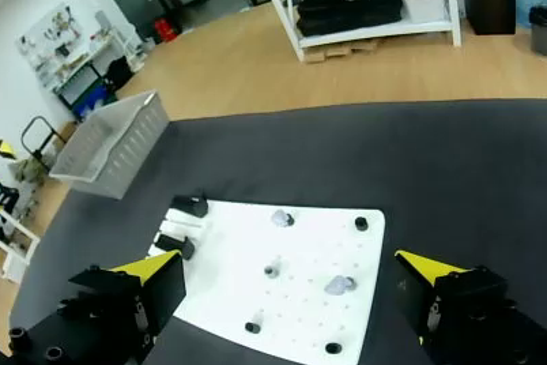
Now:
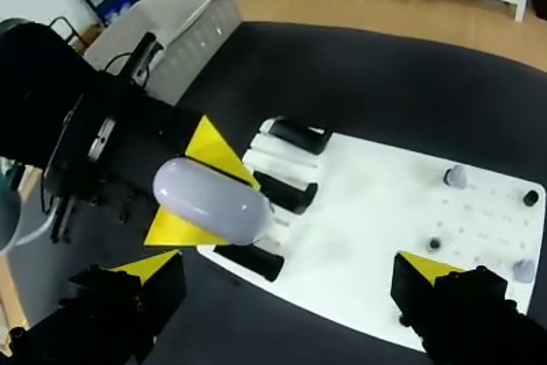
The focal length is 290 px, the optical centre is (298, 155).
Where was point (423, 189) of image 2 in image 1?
[268, 231]
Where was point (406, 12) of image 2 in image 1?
[348, 71]
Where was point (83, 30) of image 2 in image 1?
[61, 129]
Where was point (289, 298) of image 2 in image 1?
[184, 318]
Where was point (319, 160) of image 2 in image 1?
[203, 221]
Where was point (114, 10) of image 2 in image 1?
[88, 106]
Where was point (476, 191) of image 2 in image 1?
[311, 225]
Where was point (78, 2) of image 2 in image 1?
[53, 100]
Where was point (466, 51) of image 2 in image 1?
[324, 108]
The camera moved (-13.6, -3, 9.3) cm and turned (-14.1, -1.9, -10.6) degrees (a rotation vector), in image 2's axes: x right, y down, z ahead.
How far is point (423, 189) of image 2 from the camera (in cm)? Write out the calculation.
Same point in image 1: (268, 231)
Lens distortion: too large to triangulate
Depth ≈ 22.7 cm
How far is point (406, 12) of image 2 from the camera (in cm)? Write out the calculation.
Same point in image 1: (348, 71)
Lens distortion: too large to triangulate
Depth ≈ 152.7 cm
